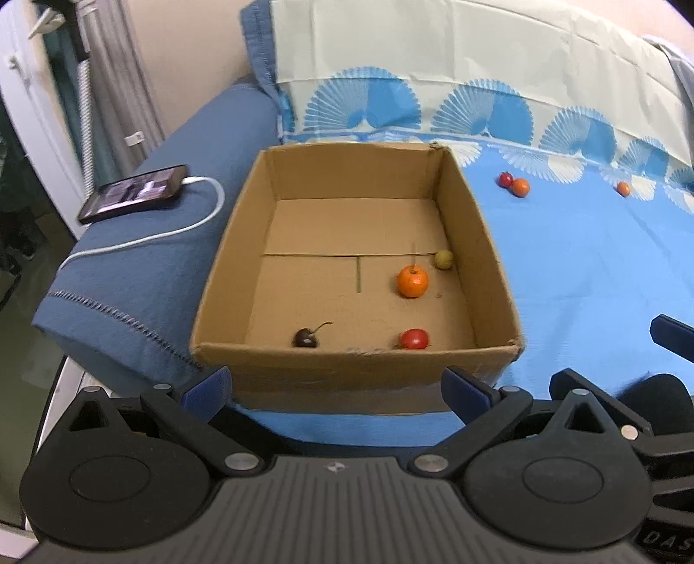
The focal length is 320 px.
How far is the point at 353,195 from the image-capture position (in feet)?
1.71

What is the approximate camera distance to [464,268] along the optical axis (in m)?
0.39

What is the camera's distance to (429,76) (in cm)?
59.1

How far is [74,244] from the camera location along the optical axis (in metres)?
0.85

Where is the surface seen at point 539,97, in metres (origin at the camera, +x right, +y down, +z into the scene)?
(0.494, -0.476, 0.573)

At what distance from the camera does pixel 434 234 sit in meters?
0.46

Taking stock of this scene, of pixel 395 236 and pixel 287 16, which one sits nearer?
pixel 395 236

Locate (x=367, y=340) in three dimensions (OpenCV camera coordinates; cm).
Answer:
(3.3, 5.7, 36.4)

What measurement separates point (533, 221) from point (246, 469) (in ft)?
2.01

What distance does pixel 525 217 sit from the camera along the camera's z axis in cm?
51.7

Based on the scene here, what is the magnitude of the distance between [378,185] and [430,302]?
0.730 ft

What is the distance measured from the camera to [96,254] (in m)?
0.28

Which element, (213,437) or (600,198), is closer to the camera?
(213,437)

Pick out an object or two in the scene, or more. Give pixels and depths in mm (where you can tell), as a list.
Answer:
- stem (413, 260)
- small orange fruit (623, 188)
- dark cherry (306, 338): 343 mm
- white cable (173, 230)
- small yellow-green fruit (444, 260): 410 mm
- open cardboard box (490, 260): 309 mm

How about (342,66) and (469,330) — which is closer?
(469,330)

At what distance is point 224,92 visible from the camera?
0.63 meters

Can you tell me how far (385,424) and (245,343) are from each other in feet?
0.61

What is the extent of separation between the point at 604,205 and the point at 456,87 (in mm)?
438
